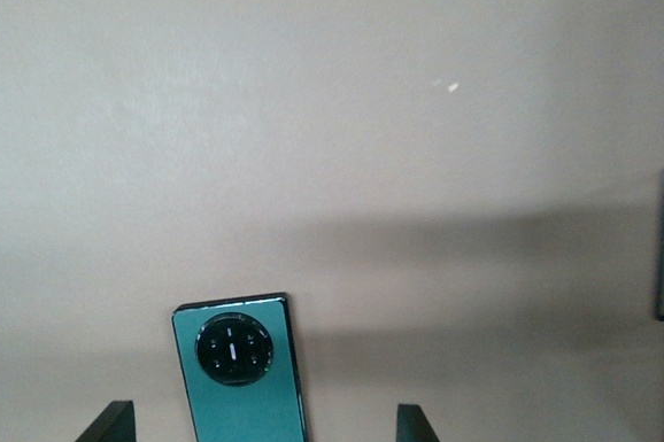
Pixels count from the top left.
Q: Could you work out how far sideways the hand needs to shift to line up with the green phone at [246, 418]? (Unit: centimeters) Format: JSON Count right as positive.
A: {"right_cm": -2.1}
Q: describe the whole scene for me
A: A teal phone with a round black camera module lies on a plain greyish-beige surface, partly cut off by the bottom edge. Two dark gripper tips poke in from the bottom, and part of a dark object shows at the right edge. There's also a small pale fleck towards the upper right.
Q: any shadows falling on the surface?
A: Yes, soft ones on the right side.
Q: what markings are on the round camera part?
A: It has a pale vertical bar in the middle with small light marks around it.
